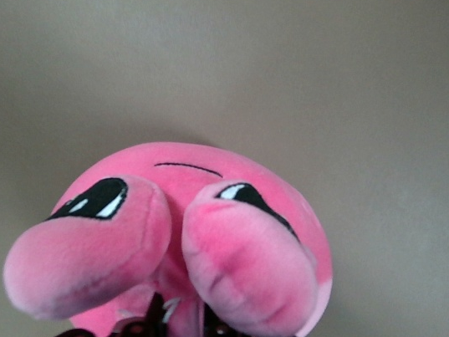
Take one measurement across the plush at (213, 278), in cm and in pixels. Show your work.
True span ≈ 21.3 cm
Opposite edges: (64, 194), (307, 332)
Span in the image = √((307 - 64)² + (332 - 194)²) = 279 px
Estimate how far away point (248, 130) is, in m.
0.268
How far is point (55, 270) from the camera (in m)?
0.112
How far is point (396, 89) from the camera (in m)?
0.261
